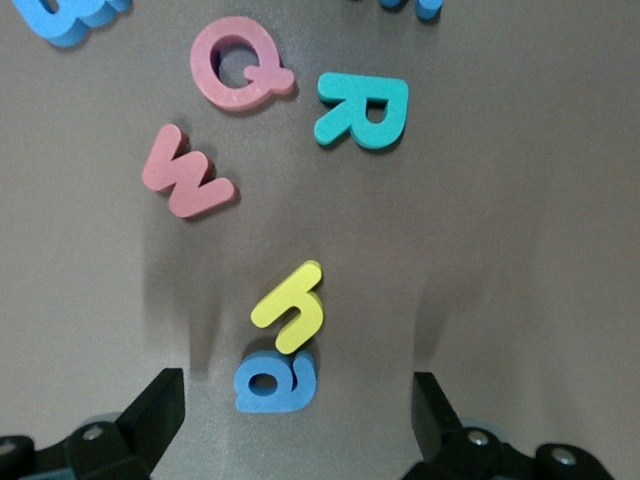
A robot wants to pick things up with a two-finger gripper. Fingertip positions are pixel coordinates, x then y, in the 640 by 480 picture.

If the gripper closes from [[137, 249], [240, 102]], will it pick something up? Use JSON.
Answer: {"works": false, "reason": "blocked"}

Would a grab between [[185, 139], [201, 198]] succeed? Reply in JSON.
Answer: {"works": false, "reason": "too_narrow"}

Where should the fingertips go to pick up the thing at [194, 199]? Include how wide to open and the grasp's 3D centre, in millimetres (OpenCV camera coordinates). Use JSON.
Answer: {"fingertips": [[147, 220], [229, 136]], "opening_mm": 47, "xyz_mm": [-53, -26, 151]}

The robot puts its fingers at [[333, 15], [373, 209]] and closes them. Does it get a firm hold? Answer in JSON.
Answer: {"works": true}

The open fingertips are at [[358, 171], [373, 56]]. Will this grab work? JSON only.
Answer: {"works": true}

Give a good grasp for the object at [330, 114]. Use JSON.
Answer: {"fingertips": [[352, 176], [367, 49]]}

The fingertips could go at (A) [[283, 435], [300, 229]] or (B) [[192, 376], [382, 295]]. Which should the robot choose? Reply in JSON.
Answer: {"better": "A", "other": "slips"}

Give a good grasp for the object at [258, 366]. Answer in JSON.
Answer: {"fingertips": [[243, 275], [327, 412]]}

